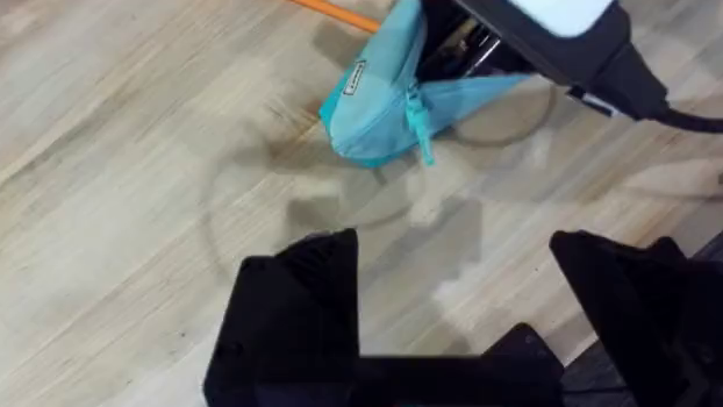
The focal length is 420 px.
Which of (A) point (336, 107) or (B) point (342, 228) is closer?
(A) point (336, 107)

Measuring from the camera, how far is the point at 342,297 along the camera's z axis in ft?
0.678

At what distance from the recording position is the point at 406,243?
1.386ft

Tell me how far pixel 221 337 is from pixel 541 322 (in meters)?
0.353

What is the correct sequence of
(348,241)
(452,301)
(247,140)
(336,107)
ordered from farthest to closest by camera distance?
(452,301), (247,140), (336,107), (348,241)

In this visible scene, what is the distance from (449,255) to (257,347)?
268mm

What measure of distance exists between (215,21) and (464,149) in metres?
0.267

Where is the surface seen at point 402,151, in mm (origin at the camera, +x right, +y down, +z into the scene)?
(41, -51, 418)

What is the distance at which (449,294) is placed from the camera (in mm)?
429

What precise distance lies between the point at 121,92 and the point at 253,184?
0.479 feet

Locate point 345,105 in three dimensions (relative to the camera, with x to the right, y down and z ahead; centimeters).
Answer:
(-1.4, -8.5, 36.7)

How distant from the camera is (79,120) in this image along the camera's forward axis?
0.389m

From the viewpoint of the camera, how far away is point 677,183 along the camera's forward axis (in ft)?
1.464

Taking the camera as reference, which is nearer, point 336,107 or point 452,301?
point 336,107

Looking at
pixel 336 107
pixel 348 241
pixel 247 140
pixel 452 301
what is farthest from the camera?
pixel 452 301

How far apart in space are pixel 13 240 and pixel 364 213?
12.83 inches

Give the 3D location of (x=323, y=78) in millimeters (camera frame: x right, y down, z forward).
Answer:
(-36, -120, 407)

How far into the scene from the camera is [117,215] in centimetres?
39.5

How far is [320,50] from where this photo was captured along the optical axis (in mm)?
406

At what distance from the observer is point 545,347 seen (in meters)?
0.433

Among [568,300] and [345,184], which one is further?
[568,300]

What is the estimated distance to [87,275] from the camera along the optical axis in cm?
39.5

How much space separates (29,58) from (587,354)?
2.014ft
